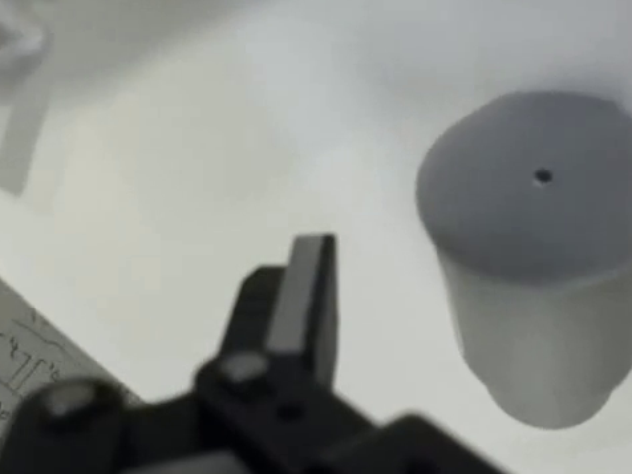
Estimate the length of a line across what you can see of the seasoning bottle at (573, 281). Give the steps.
Real size ≈ 6.3 cm
Edge pixels: (515, 94), (609, 396)
Apparent size = √((609 - 515)² + (396 - 94)²) = 316 px
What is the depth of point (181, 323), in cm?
29.1
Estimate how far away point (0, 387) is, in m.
1.375
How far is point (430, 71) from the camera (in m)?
0.197
